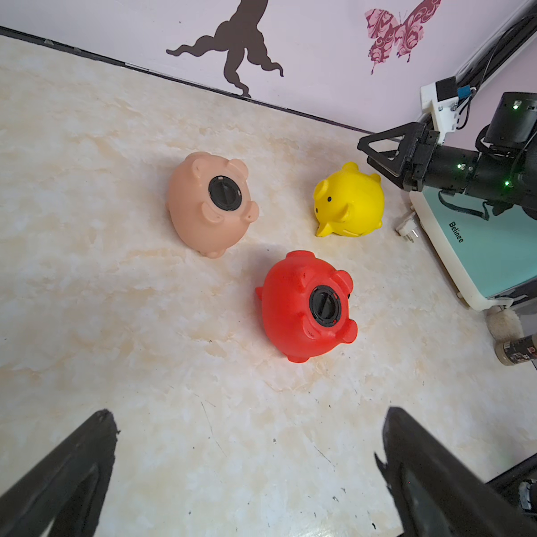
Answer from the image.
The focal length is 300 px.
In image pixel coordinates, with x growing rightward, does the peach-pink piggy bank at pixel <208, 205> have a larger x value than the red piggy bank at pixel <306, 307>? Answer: no
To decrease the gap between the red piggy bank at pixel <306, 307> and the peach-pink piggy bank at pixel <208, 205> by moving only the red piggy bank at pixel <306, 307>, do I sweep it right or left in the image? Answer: left
